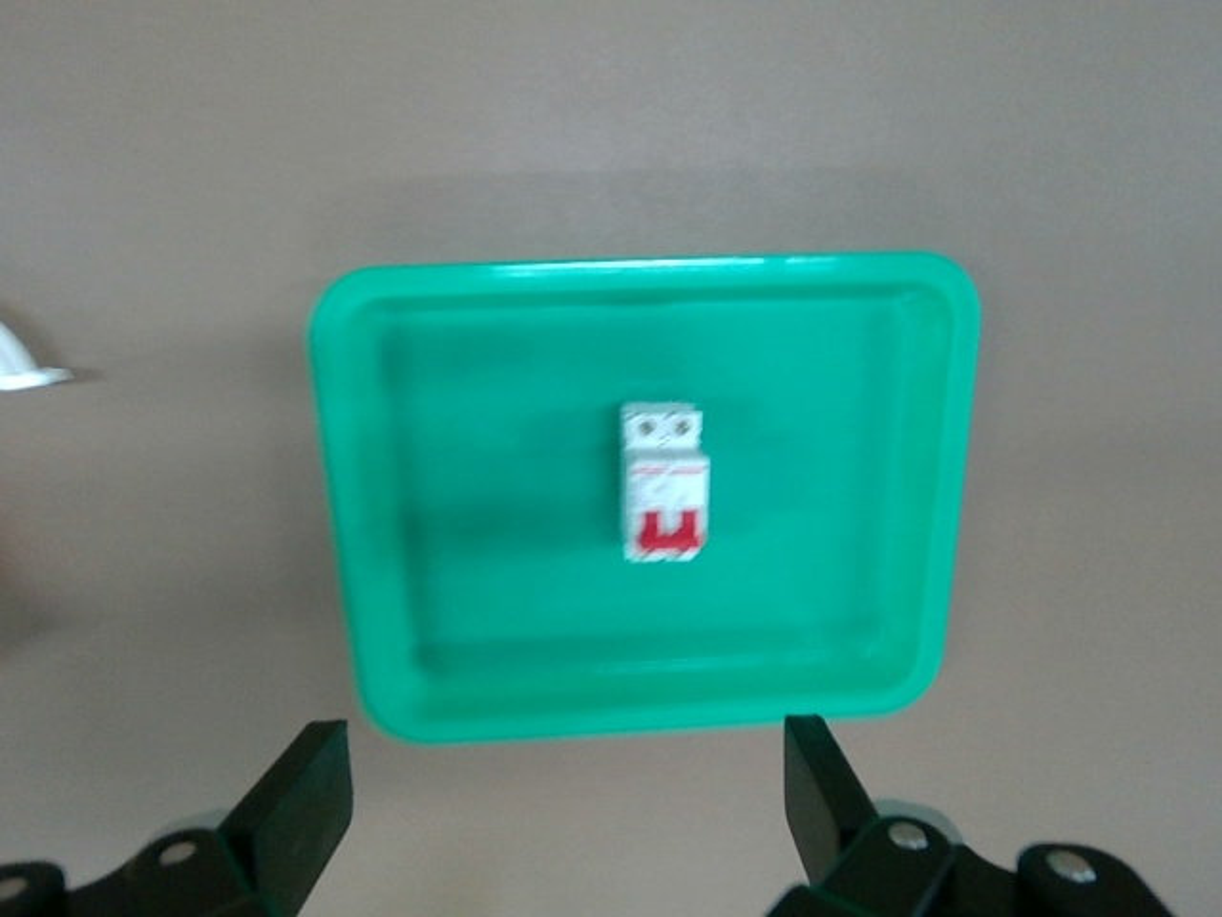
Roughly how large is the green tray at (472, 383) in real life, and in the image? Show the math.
Real span ~ 33.6 cm
Edge pixels: (333, 507), (961, 484)
Apparent span = sqrt((961 - 333)**2 + (507 - 484)**2) = 628 px
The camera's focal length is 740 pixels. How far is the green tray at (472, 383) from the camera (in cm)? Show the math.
Depth = focal length * real span / apparent span = 740 * 33.6 / 628 = 39.6 cm
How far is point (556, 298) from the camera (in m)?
0.369
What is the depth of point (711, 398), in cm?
40.1
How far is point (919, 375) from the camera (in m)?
0.397
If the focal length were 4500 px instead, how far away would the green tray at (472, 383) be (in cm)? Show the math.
Depth = focal length * real span / apparent span = 4500 * 33.6 / 628 = 240.8 cm
